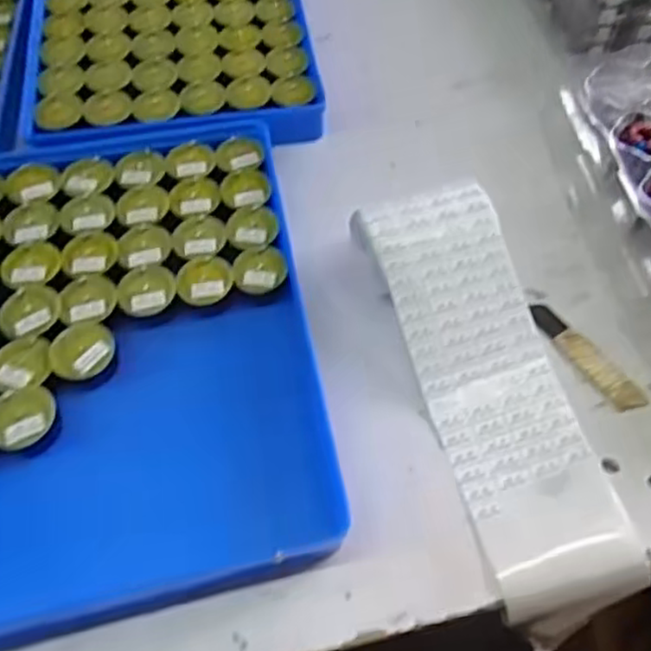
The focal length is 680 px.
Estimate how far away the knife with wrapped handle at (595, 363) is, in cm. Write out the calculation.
Edges: (528, 305), (639, 408)
True span ≈ 10.1 cm
Span in pixels = √((639 − 528)² + (408 − 305)²) = 151 px
Distance = focal length × true span ÷ span in pixels = 680 × 10.1 ÷ 151 = 45.5 cm
